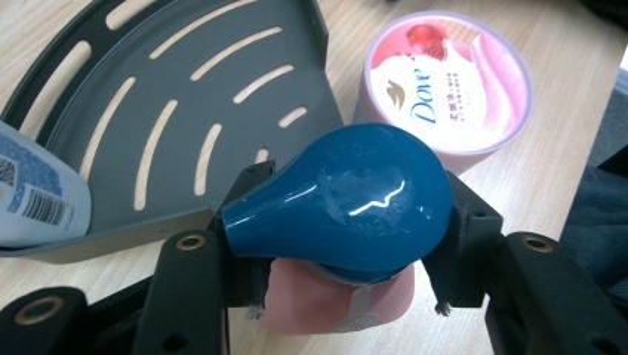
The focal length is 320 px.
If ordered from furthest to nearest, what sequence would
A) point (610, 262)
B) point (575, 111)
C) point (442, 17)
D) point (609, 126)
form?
1. point (609, 126)
2. point (575, 111)
3. point (610, 262)
4. point (442, 17)

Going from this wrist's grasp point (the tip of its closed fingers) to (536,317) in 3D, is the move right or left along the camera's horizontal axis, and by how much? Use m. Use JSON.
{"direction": "right", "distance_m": 0.028}

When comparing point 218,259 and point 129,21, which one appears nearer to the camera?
point 218,259

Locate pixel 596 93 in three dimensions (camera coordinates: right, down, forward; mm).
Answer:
(239, -70, 268)

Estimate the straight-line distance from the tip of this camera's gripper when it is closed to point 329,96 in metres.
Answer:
0.152

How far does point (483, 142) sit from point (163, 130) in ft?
0.685

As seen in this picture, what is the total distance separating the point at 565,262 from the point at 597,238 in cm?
25.0

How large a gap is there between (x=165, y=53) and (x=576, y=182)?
33.2 centimetres

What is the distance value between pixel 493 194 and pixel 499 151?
3.6 cm

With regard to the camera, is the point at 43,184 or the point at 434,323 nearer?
the point at 43,184

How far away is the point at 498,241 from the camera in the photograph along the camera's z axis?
76mm

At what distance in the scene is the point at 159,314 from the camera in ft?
0.174

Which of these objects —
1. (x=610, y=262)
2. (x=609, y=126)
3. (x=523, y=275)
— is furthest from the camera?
(x=609, y=126)

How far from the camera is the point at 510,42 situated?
0.924 feet

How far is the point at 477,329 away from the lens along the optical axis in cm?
19.9

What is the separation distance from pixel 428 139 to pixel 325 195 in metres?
0.111

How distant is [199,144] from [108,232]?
0.085 meters

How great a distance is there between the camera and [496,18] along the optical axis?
0.951ft

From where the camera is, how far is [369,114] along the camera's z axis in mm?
182

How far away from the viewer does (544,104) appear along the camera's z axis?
0.856ft

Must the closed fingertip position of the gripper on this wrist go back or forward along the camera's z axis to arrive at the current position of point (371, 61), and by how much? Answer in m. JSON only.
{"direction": "forward", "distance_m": 0.069}

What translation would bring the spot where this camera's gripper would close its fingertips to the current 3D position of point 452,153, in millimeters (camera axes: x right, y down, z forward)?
(61, -19, 53)

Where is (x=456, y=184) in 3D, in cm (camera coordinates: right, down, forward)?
(4.2, 0.2, 9.2)

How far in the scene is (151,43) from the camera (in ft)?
0.843

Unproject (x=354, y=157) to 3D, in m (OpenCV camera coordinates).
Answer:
(0.010, -0.005, 0.078)

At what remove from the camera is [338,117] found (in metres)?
0.242

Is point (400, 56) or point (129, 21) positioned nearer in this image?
point (400, 56)
